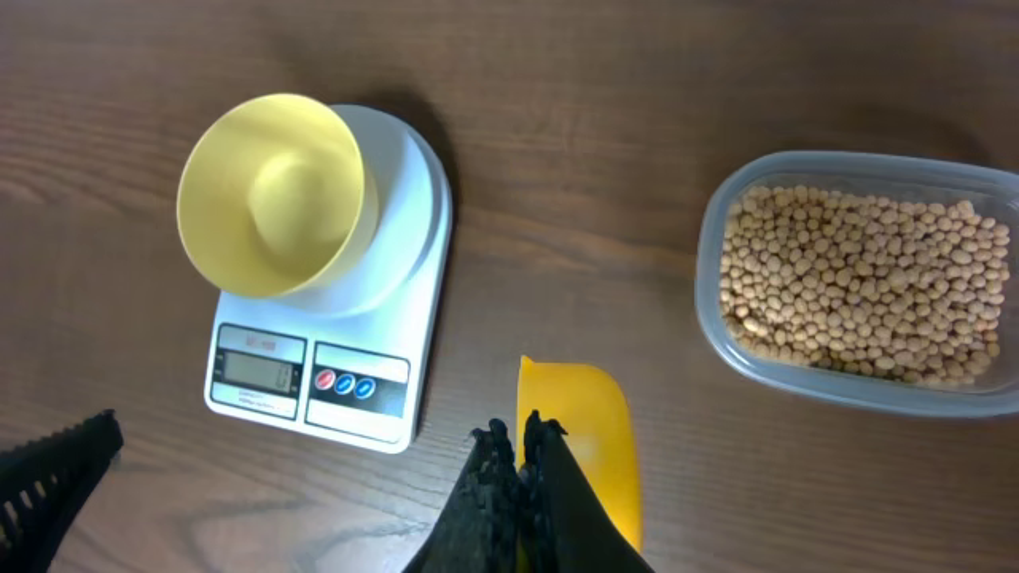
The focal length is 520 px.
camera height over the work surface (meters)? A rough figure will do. 0.34 meters.
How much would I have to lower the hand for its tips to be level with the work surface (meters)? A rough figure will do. 0.24 meters.
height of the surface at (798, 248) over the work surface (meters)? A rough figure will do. 0.06 meters.
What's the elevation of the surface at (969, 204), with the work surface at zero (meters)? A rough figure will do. 0.06 meters.
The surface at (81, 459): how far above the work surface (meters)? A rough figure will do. 0.17 meters.
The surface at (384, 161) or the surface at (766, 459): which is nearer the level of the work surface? The surface at (766, 459).
